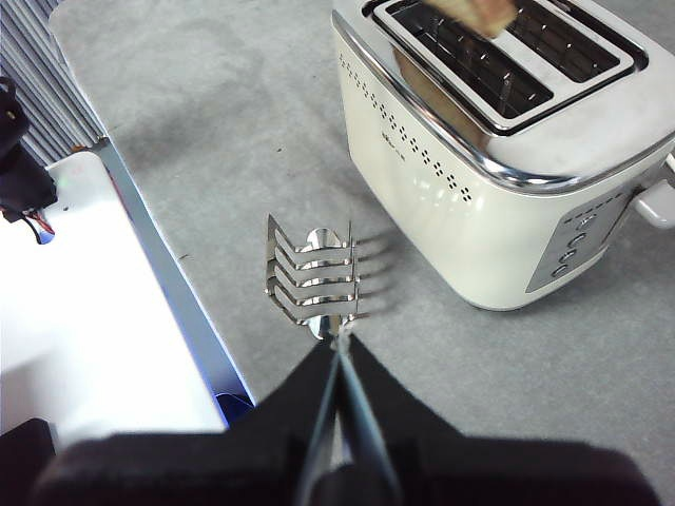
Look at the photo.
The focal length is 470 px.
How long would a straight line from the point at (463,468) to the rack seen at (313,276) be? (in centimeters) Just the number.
39.1

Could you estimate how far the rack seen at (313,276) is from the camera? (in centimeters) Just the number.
44.3

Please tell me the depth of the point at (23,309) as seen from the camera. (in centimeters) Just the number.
45.0

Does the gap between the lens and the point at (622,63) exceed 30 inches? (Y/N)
N

